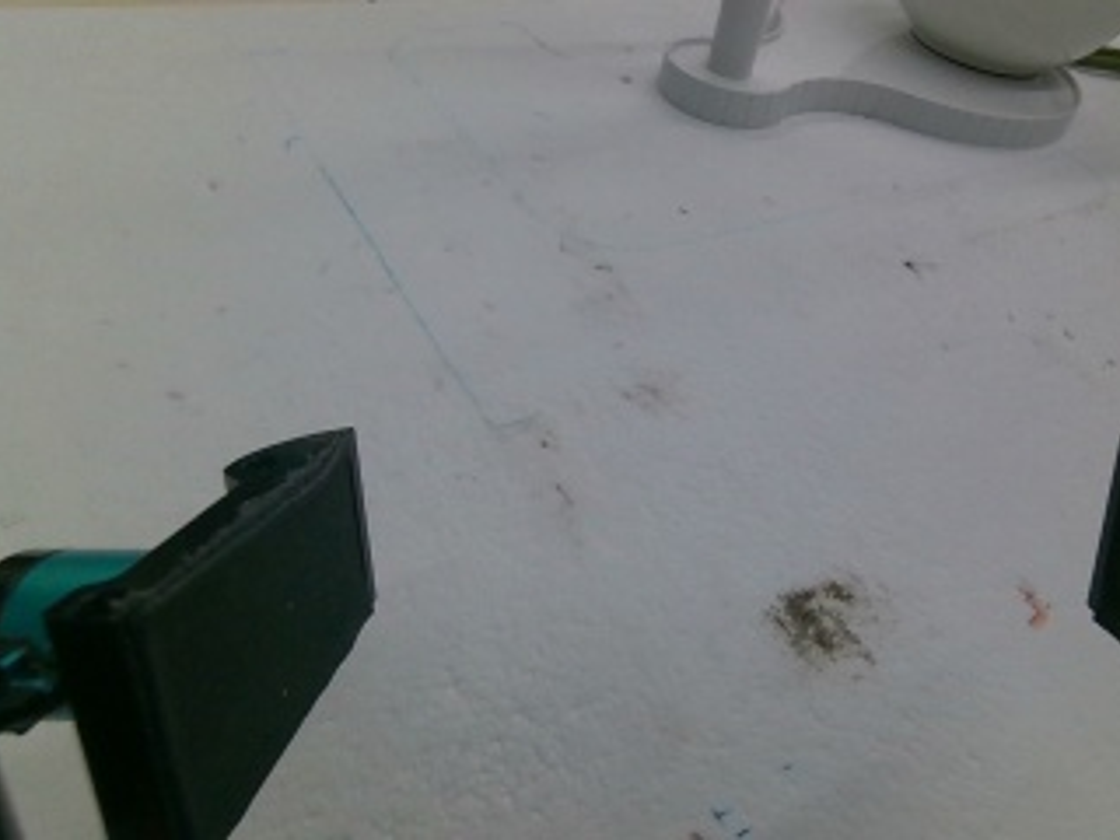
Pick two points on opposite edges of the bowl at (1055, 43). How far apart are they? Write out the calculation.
Physical span ≈ 9.4 cm
Edges: (918, 38), (1114, 38)
Span in pixels = 1114 - 918 = 196 px
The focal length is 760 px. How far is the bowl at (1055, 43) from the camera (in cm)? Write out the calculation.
Distance = focal length · physical span / span in pixels = 760 · 9.4 / 196 = 36.4 cm
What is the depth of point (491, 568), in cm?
16.2
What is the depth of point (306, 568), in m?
0.075
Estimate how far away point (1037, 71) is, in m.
0.396
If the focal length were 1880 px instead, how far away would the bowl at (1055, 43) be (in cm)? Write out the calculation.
Distance = focal length · physical span / span in pixels = 1880 · 9.4 / 196 = 90.2 cm
